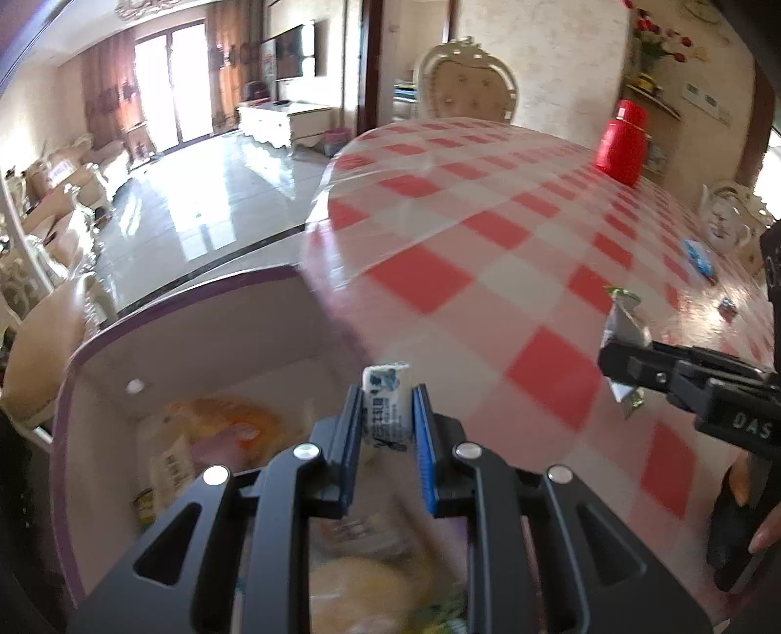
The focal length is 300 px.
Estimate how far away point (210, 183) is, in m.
2.215
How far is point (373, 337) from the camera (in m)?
0.173
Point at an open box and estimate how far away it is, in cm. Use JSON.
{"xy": [195, 332], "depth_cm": 22.6}
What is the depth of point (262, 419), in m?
0.219
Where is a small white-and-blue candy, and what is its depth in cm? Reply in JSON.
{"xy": [385, 407], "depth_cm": 11.8}
